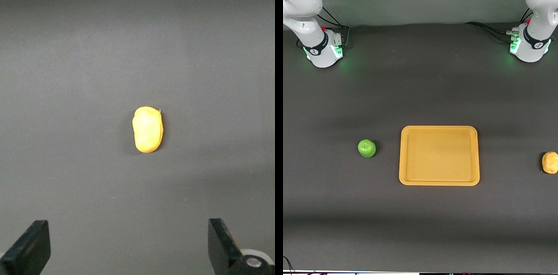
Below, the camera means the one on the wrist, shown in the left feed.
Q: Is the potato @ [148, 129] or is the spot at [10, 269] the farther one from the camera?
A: the potato @ [148, 129]
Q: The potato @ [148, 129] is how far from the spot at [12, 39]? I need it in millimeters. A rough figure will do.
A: approx. 343 millimetres
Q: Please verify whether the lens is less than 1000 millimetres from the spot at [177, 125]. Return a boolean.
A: true
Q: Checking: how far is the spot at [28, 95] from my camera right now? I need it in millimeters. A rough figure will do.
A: approx. 592 millimetres
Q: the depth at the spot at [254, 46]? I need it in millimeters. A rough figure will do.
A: approx. 539 millimetres
